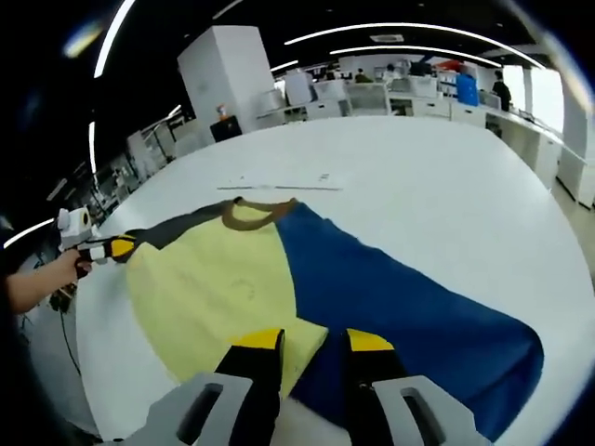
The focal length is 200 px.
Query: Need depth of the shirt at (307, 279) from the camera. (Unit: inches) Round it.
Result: 7 inches.
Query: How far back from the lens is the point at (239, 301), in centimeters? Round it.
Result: 17 centimeters.
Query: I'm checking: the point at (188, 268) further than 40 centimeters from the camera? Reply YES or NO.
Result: NO.
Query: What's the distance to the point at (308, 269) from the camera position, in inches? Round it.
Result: 7 inches.
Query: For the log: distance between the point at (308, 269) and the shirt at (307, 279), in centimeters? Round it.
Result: 1 centimeter.
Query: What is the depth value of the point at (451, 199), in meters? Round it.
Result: 0.22 meters.
